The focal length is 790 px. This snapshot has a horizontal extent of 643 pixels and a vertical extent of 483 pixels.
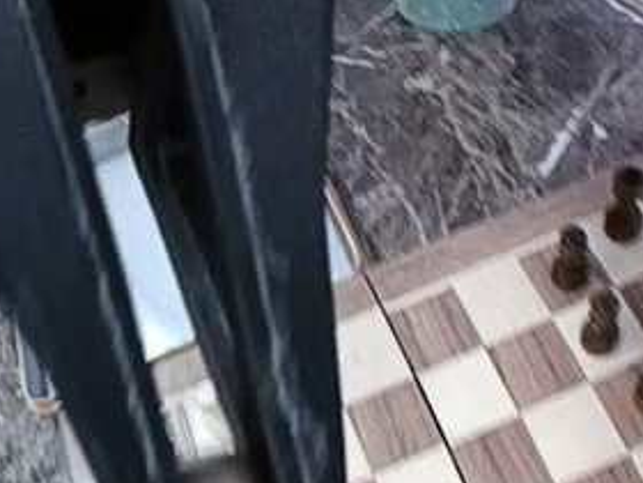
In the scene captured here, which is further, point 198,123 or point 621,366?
point 621,366

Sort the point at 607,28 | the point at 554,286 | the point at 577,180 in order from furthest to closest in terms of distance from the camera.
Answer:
the point at 607,28, the point at 577,180, the point at 554,286

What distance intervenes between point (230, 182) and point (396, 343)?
0.779ft

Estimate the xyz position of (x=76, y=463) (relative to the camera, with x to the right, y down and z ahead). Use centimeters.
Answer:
(-10.7, 9.7, 32.5)

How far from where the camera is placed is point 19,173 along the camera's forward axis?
6.5 cm

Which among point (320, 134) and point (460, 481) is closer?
point (320, 134)

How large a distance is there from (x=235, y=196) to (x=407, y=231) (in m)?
0.298

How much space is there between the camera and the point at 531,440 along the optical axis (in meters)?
0.268

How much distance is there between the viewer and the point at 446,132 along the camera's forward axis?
0.399 m

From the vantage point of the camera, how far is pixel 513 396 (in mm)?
280

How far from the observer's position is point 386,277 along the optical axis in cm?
32.2

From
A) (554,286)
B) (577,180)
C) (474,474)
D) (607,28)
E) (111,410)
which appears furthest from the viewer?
(607,28)

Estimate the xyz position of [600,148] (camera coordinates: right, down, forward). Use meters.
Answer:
(0.138, -0.048, 0.374)

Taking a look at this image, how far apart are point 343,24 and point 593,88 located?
155mm

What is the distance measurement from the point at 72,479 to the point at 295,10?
29.8 centimetres

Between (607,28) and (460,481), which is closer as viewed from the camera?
(460,481)

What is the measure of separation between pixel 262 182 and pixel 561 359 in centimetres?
23.7

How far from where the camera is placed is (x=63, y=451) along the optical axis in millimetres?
332

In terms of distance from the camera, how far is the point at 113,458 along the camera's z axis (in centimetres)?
6.7

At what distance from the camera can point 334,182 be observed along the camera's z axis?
0.395 m

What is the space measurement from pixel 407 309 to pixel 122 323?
25.0cm

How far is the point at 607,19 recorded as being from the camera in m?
0.428

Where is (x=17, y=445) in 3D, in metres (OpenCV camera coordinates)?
(-0.141, 0.094, 0.339)
